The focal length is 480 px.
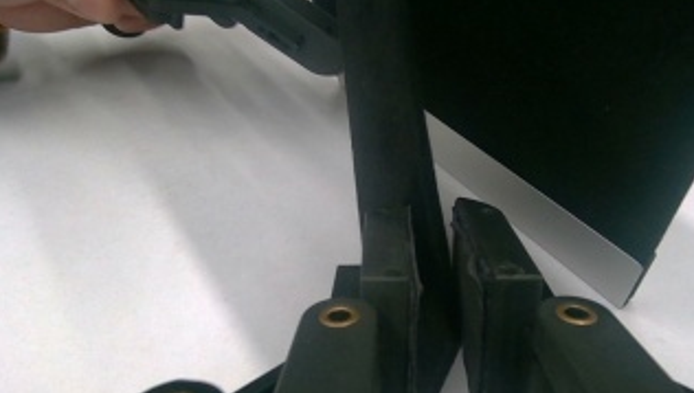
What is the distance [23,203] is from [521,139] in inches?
7.73

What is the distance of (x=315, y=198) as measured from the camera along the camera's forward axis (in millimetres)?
184

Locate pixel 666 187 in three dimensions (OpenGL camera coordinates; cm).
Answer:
(7.7, 0.2, -10.8)

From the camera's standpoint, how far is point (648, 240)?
0.12m

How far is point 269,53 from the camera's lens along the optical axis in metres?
0.25

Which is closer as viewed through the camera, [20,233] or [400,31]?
[400,31]

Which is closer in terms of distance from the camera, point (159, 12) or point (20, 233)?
point (159, 12)

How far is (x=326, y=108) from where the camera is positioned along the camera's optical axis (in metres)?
0.22

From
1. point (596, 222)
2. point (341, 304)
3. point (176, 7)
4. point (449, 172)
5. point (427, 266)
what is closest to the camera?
point (341, 304)

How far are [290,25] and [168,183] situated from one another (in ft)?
0.27

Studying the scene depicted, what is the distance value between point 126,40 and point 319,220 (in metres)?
0.18

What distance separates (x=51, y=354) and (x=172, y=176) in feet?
0.25

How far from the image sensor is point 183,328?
0.514 ft

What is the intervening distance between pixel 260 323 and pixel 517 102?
105 millimetres

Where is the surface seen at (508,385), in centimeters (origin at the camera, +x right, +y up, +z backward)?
(2.7, -3.1, -7.6)

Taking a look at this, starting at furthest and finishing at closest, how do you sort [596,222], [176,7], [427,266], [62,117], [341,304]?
[62,117] > [176,7] > [596,222] > [427,266] > [341,304]

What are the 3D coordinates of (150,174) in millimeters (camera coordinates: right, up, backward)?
(-81, 9, -205)

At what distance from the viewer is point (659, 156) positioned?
106 millimetres

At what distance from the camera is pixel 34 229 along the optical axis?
0.20 metres

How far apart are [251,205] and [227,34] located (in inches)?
5.03

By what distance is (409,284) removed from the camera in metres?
0.07

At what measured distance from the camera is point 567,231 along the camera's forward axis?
142 mm
